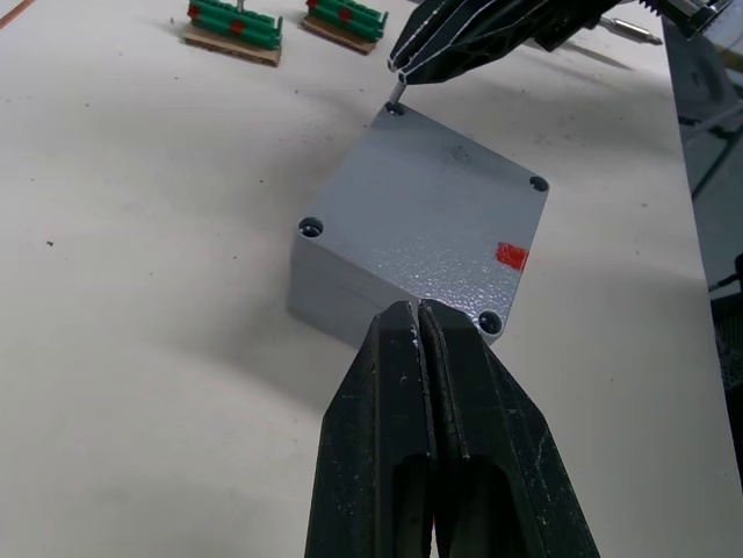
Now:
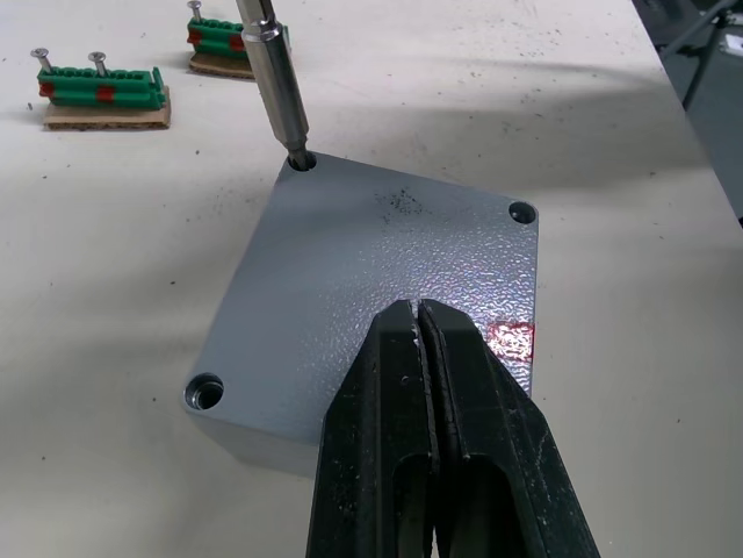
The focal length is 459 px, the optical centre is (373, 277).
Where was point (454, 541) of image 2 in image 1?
on the gripper
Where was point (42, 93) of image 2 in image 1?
[189, 13]
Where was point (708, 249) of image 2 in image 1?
[671, 268]
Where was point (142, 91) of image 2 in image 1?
[265, 32]
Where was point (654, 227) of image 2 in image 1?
[634, 241]
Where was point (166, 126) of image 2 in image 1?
[275, 64]
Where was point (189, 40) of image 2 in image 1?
[308, 2]
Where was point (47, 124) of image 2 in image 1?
[184, 38]
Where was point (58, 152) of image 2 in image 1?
[188, 62]
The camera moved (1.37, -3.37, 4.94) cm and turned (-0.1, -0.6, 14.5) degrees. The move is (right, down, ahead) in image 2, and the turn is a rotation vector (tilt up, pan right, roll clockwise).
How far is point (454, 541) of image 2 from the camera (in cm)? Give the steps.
Match in image 1: it moves with the camera, so can't triangulate
Depth by eye ~ 6.5 cm
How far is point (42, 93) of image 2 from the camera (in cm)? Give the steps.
Match in image 1: (189, 13)
Lens distortion: small
Without the rotation = (189, 13) rotated by (0.1, 0.6, -14.5) degrees = (134, 67)
Disparity in x = 134 - 42 = 92 px
Pixels from centre = 134 - 373 = -239 px
Depth = (focal length * move right - pixels from centre * move ahead) / disparity = (459 * 1.37 - (-239) * 4.94) / 92 = (628.83 - (-1180.66)) / 92 = 1809.49 / 92 = 19.7 cm
